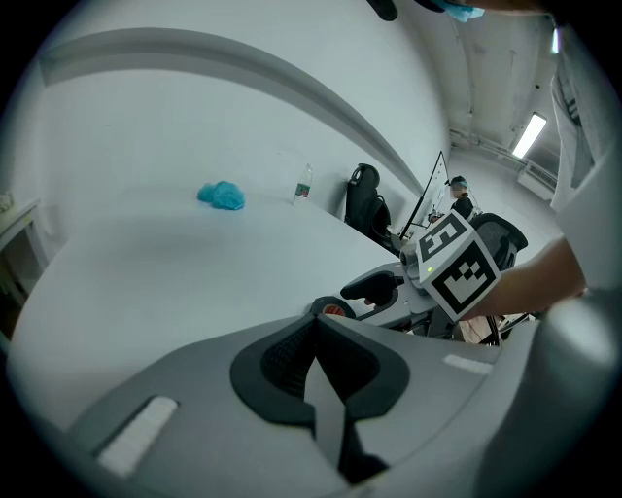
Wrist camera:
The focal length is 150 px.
Is it more than 0.74 metres from the camera to the black chair at (366, 195)? (yes/no)
Answer:
Yes
Need to know the nearer one: the tape at (331, 308) or the surface at (414, 149).
Answer:
The tape at (331, 308)
Given the surface at (349, 236) and the surface at (315, 179), return the one closer to the camera.
Answer:
The surface at (349, 236)
Compare the surface at (363, 173) with the surface at (416, 200): which one is closer to the camera?
Answer:
The surface at (363, 173)
Camera distance of the surface at (372, 249)?
Answer:
0.541 metres
